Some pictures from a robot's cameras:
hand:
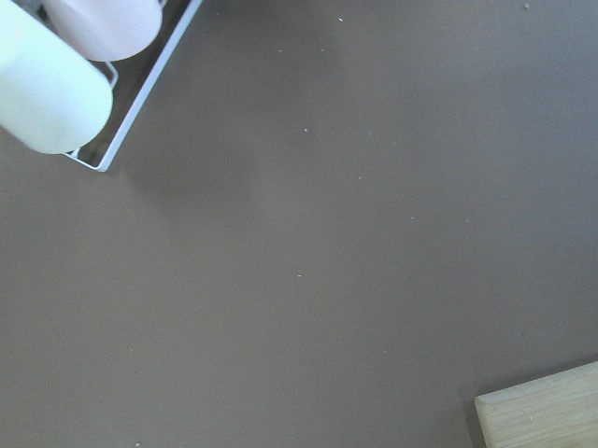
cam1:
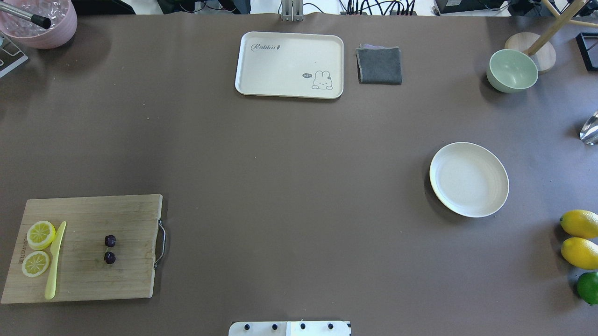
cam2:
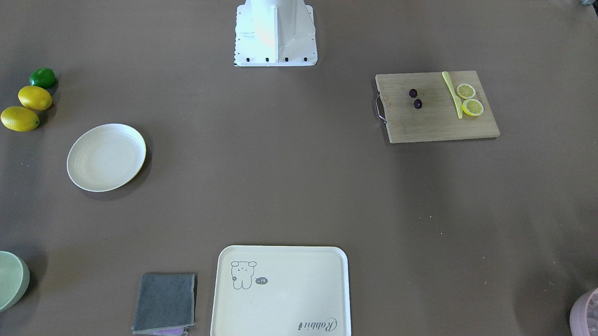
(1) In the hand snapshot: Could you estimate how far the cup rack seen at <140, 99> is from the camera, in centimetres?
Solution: 40.5
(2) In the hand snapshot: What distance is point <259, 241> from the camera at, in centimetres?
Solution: 40.3
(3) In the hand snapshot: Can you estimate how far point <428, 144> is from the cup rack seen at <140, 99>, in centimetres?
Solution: 27.4
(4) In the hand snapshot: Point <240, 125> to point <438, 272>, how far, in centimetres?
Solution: 23.1
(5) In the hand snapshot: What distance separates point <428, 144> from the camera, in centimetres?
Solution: 41.5
